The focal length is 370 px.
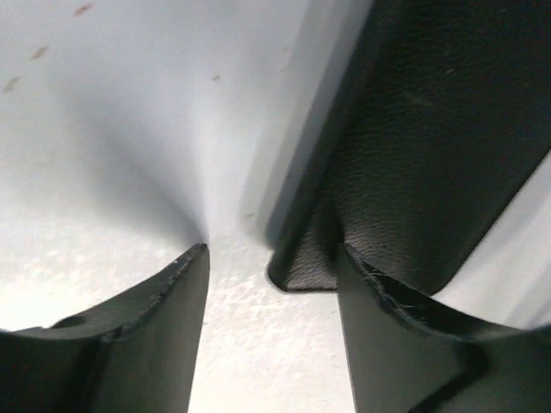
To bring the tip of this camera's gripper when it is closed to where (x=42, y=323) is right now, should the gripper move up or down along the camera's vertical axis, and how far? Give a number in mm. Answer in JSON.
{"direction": "down", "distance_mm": 25}

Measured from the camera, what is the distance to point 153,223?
13.5 centimetres

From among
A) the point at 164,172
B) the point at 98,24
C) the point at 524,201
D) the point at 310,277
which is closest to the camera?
the point at 98,24

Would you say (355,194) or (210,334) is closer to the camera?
(355,194)

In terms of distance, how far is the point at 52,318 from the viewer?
0.14 m

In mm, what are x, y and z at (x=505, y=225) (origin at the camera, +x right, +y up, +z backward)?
(161, -14, -257)

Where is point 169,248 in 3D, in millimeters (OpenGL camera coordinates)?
(-41, -16, -144)

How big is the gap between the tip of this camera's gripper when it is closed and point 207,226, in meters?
0.03

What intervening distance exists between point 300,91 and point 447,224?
0.10 m

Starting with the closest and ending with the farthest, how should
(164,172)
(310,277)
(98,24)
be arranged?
1. (98,24)
2. (164,172)
3. (310,277)

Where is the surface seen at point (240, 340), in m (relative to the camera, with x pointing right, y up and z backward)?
(-0.019, -0.071, -0.197)

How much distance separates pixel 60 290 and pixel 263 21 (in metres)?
0.12

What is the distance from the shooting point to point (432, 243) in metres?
0.17

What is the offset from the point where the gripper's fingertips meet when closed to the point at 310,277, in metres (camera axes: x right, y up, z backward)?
(0.017, -0.012, -0.014)

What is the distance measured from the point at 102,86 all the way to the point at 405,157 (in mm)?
108

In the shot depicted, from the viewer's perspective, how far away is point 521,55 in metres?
0.14

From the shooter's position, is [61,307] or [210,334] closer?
[61,307]

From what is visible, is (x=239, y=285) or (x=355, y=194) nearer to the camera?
(x=355, y=194)

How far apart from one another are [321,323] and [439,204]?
104mm

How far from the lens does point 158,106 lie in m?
0.11

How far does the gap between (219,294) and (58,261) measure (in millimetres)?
70

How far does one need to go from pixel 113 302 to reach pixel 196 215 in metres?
0.06

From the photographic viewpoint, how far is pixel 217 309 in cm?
17.6

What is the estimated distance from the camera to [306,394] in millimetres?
268

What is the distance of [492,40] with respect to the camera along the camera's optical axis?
0.424 feet

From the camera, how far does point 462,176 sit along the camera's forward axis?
15.9 centimetres

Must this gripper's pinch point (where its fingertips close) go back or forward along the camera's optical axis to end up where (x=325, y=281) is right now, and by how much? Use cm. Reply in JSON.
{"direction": "forward", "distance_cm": 1.9}
